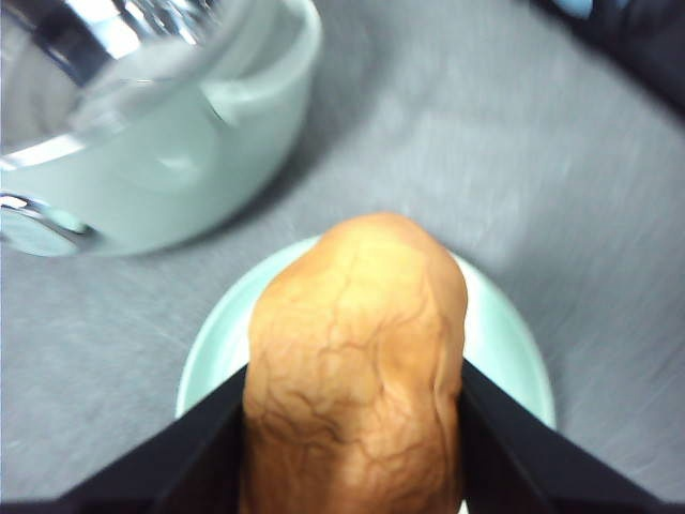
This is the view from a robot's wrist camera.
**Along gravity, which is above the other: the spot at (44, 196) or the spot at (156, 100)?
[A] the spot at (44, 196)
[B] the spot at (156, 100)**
B

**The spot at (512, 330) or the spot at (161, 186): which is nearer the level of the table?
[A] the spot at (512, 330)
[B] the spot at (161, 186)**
A

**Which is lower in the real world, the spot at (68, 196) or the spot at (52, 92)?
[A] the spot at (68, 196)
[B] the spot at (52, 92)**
B

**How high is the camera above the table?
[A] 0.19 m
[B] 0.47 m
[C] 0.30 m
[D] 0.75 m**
C

